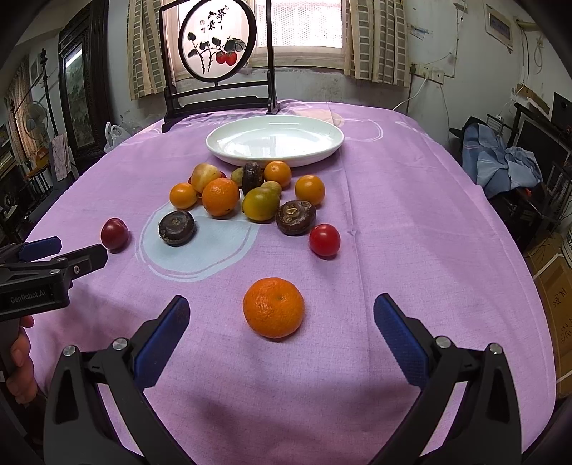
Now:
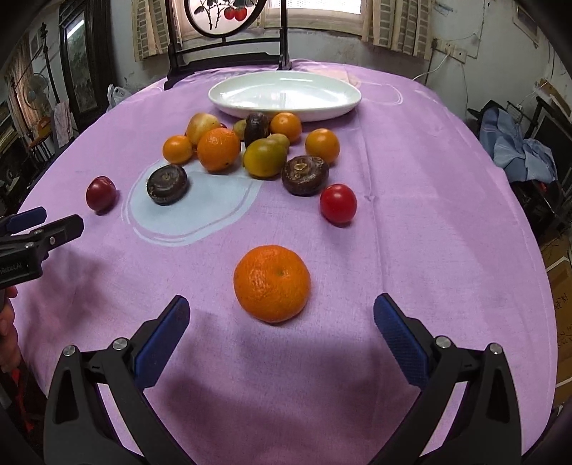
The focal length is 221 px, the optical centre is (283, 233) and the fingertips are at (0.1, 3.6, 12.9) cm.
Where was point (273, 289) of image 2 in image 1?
[274, 311]
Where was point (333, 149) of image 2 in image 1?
[319, 193]
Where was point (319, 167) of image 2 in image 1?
[307, 210]
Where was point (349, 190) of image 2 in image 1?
[333, 229]
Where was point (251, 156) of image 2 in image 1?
[249, 204]
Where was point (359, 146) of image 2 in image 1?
[342, 186]
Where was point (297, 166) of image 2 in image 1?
[289, 211]
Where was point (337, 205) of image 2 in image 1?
[323, 242]
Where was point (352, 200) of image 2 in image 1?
[336, 237]
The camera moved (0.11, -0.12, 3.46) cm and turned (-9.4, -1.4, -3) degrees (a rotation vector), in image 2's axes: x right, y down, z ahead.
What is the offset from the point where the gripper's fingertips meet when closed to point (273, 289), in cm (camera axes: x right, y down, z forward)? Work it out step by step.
Same point in image 1: (274, 311)
Lens distortion: too large to triangulate
Depth by eye ≈ 11.0 cm
Right of the camera = (x − centre x) × depth / focal length = (273 − 283) × 11.0 / 221 = -0.5 cm
Down from the camera = (y − centre y) × depth / focal length = (289 − 233) × 11.0 / 221 = 2.8 cm
From the fingertips = (right, down, depth) − fingertips = (-0.5, 2.8, 11.0) − (0.1, 3.6, 12.9) = (-0.6, -0.8, -1.9) cm
Would closing now pinch that exact spot? maybe
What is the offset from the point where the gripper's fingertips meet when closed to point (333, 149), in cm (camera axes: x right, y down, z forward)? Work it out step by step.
Same point in image 1: (319, 193)
Lens distortion: small
Corrected for the turn = (319, 193) rotated by (9.4, 1.4, 3) degrees = (329, 156)
Shift in y = 156 − 149 = 7 px, too small to triangulate
Depth by eye ≈ 20.1 cm
Right of the camera ≈ 4.9 cm
Down from the camera ≈ -8.3 cm
From the fingertips = (right, down, depth) − fingertips = (4.9, -8.3, 20.1) − (0.1, 3.6, 12.9) = (4.8, -11.9, 7.2) cm
Would closing now pinch that exact spot? no
